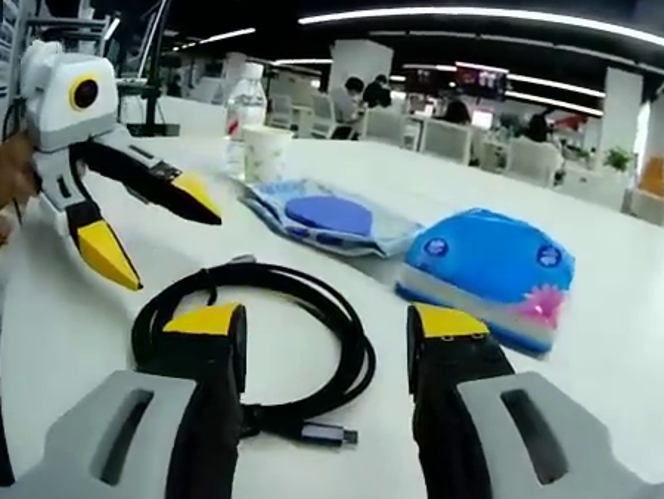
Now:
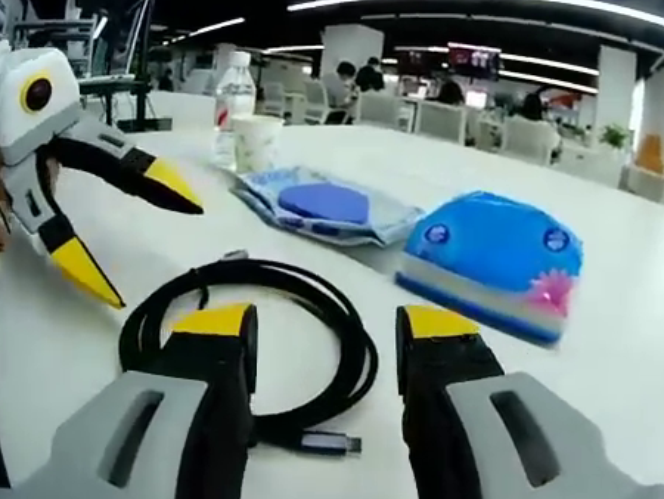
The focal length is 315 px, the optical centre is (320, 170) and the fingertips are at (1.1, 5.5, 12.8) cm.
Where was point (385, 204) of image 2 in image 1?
[388, 218]
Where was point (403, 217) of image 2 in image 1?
[404, 231]
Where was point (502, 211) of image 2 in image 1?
[499, 228]
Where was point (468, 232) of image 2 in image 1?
[466, 246]
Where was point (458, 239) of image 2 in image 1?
[456, 253]
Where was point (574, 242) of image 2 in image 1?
[566, 259]
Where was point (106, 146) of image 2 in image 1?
[138, 157]
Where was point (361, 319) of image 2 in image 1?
[361, 323]
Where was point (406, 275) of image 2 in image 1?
[405, 285]
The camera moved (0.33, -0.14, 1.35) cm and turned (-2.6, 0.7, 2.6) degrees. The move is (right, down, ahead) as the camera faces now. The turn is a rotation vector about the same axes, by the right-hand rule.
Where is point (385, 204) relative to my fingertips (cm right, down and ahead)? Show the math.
Match in image 1: (388, 218)
Lens distortion: small
With the camera's turn undone = (388, 218) rotated by (2.6, -0.7, -2.6) degrees = (385, 200)
Parallax in y = 200 − 204 = -4 px, too small to triangulate
Estimated depth ≈ 32.3 cm
Right of the camera ≈ 6.9 cm
Down from the camera ≈ 3.6 cm
Offset = (right, down, depth) − fingertips = (6.9, 3.6, 32.3) − (1.1, 5.5, 12.8) = (5.8, -1.9, 19.5) cm
Between the fingers? no
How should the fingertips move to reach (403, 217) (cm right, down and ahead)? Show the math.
Match in image 1: (404, 231)
Lens distortion: small
With the camera's turn undone = (404, 231) rotated by (2.6, -0.7, -2.6) degrees = (402, 212)
Parallax in y = 212 − 217 = -5 px, too small to triangulate
Estimated depth ≈ 29.2 cm
Right of the camera ≈ 8.0 cm
Down from the camera ≈ 4.6 cm
Offset = (right, down, depth) − fingertips = (8.0, 4.6, 29.2) − (1.1, 5.5, 12.8) = (6.9, -0.9, 16.4) cm
Between the fingers? no
